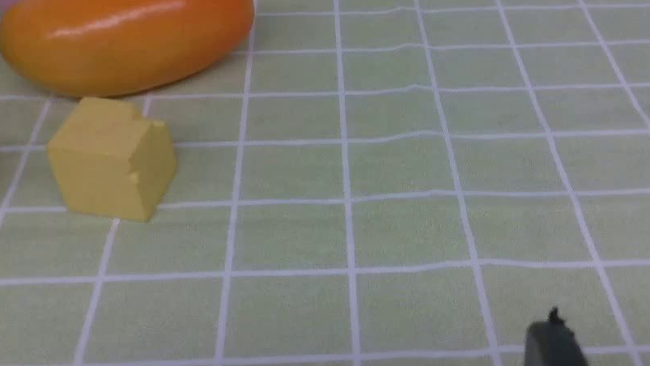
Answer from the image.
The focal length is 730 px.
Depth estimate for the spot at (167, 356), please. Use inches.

~10.1 in.

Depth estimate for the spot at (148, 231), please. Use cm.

~30.3 cm.

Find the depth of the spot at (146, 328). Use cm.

~26.7 cm.

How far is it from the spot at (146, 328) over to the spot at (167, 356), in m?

~0.016 m.

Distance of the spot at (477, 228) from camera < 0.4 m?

Yep.

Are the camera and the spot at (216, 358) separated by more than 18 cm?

Yep.

